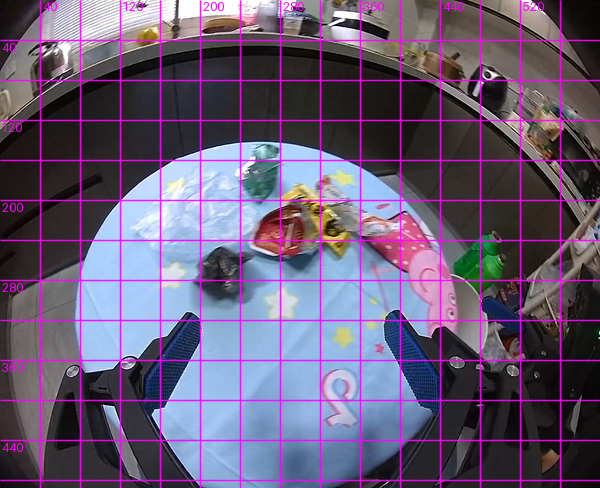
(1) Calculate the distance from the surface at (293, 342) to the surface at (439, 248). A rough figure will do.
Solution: Best guess: 11 in.
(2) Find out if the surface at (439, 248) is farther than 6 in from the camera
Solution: Yes.
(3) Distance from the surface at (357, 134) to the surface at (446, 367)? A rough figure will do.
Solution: Estimated: 48 in.
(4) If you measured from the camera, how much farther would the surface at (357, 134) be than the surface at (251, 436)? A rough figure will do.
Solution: Close to 35 in.
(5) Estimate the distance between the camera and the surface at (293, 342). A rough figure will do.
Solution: The surface at (293, 342) sits about 9 in away.
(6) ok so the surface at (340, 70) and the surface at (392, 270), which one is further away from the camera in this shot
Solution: The surface at (340, 70) is more distant.
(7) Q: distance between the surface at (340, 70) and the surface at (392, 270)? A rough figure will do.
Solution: ~34 in
